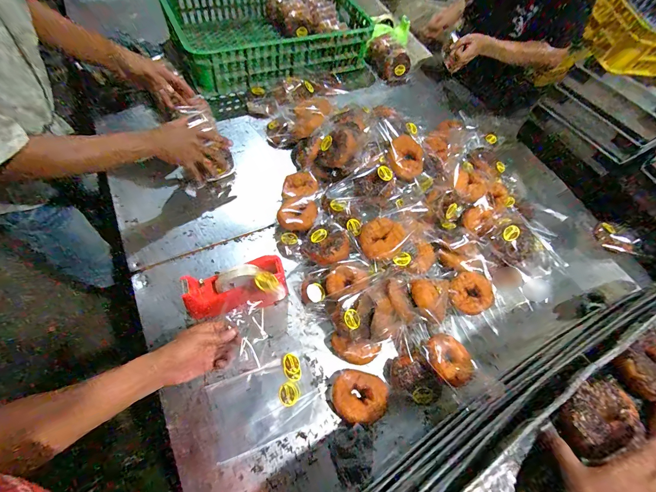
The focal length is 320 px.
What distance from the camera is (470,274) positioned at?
2.330 ft

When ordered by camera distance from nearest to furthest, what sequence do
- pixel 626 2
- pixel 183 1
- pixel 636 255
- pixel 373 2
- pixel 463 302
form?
1. pixel 463 302
2. pixel 636 255
3. pixel 626 2
4. pixel 183 1
5. pixel 373 2

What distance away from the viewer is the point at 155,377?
0.477m

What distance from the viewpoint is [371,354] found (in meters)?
0.641

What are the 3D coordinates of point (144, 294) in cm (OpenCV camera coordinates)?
(-40.2, 10.7, 69.4)

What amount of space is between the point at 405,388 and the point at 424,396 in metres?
0.040

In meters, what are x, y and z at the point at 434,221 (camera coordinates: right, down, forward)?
(0.258, -0.059, 0.764)

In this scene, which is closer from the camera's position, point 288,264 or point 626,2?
point 288,264

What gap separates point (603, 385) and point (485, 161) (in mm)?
689

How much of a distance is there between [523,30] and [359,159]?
810 millimetres

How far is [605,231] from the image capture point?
90.9cm

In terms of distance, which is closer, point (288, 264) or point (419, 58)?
point (288, 264)

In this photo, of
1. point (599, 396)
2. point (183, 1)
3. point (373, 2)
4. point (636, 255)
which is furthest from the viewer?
point (373, 2)

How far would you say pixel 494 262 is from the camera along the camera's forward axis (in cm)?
76.2

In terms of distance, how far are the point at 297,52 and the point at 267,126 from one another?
30.9 cm

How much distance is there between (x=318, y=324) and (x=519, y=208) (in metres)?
0.661

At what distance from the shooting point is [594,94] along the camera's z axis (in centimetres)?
109.6

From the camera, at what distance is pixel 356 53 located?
3.634 ft

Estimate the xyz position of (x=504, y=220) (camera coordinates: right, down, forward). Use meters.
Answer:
(0.459, -0.066, 0.821)

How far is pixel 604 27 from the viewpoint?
1021 millimetres

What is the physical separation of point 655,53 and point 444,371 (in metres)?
1.283

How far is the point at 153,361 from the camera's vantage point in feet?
1.569
